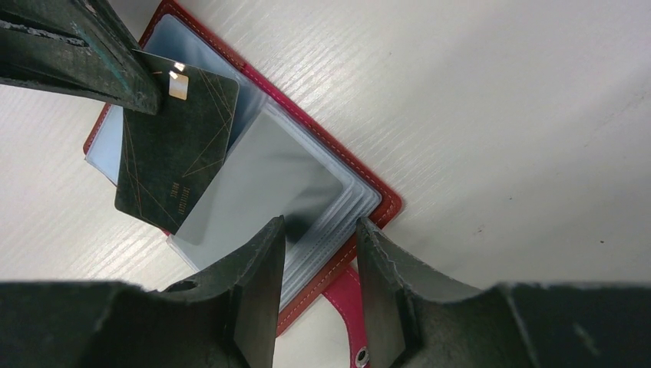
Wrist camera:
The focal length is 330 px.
required lateral move for the card holder at (267,99) ... left
required lateral move for the black card at (175,141) ... left
fingertips to the black card at (175,141) along approach axis (mm) ... 36
camera range to the card holder at (267,99) (mm) ... 156
